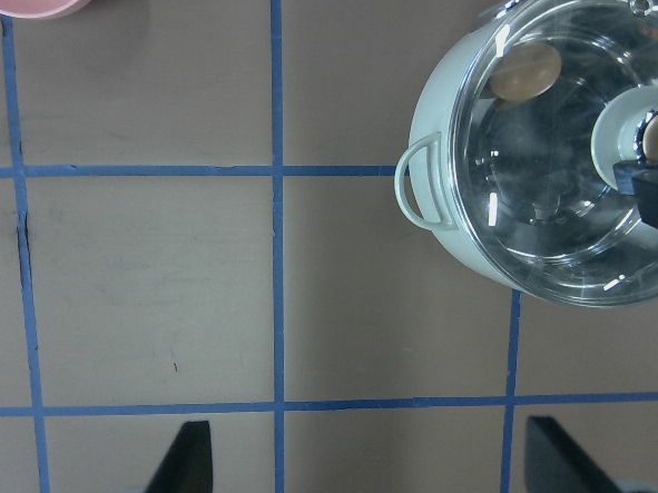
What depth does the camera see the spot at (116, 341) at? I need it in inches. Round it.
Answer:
20 inches
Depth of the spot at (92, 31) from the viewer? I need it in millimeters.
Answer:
463 millimeters
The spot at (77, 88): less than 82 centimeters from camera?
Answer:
yes
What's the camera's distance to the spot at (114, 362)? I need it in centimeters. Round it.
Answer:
51 centimeters
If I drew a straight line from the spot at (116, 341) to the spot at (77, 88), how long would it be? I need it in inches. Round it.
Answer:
10 inches
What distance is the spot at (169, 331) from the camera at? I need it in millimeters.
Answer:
509 millimeters
